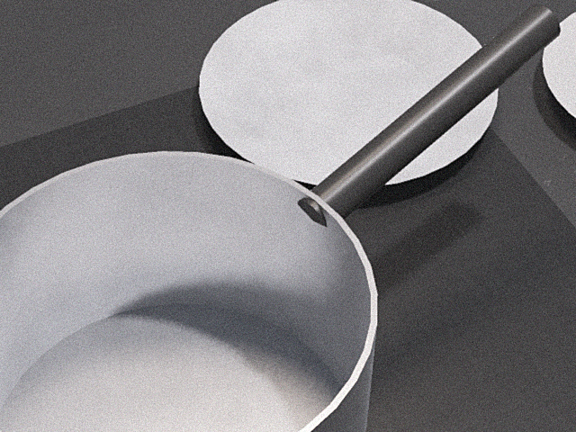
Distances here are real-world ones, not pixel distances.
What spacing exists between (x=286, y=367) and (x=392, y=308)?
0.244ft

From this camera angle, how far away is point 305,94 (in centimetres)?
96.5

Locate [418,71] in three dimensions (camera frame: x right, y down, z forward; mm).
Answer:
(84, -93, 980)

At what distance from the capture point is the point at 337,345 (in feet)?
2.58

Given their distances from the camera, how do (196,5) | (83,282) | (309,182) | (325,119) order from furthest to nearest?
(196,5), (325,119), (309,182), (83,282)

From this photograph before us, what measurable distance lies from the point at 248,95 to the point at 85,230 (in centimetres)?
20.7

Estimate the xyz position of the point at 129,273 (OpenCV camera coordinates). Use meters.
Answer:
(-0.086, 0.031, 0.820)

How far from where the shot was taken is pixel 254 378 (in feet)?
2.65

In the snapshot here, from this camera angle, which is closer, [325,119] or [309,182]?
[309,182]

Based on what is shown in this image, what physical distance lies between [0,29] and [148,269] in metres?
0.28

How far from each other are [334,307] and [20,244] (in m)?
0.16

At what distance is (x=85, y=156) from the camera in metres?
0.93

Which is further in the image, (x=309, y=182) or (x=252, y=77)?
(x=252, y=77)

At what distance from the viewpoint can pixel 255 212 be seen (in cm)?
78.0

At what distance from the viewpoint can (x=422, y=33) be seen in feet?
3.26

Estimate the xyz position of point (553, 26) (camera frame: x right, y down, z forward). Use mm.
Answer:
(140, -99, 797)

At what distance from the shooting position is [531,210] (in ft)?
2.95

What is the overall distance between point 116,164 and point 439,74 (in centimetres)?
28.5

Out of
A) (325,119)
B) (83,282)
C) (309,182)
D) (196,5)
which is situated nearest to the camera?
(83,282)

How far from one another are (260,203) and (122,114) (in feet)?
0.70

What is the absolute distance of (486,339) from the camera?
0.83m

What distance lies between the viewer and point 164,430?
784 mm
